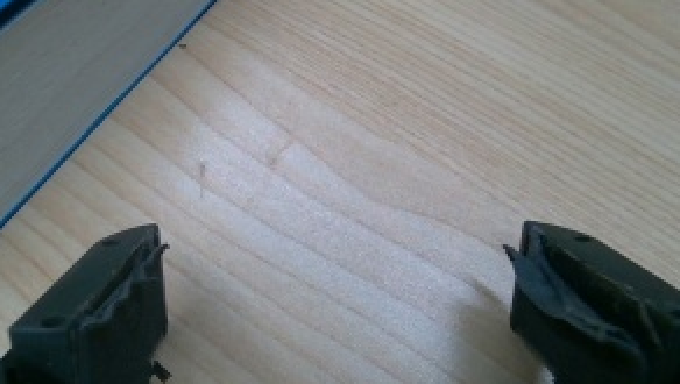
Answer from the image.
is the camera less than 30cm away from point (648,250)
yep
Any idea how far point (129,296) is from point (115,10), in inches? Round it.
around 3in
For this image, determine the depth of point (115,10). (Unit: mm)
around 118mm
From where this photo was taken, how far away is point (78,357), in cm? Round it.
around 6cm
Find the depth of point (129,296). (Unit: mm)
around 70mm
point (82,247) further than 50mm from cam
yep
